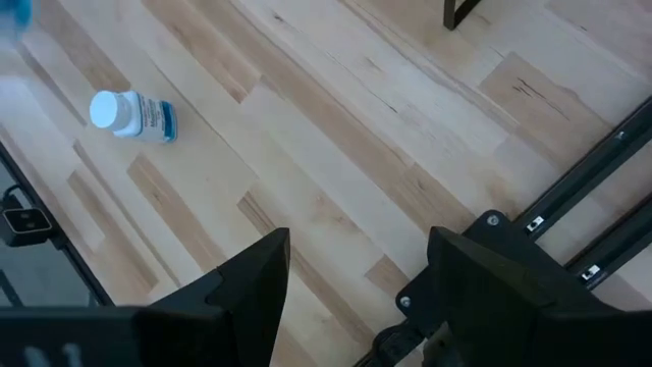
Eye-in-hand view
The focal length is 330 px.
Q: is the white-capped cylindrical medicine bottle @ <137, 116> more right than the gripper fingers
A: No.
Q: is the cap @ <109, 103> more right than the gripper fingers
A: No.
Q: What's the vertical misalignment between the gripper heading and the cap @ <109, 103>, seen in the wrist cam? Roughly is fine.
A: Move 2 cm up.
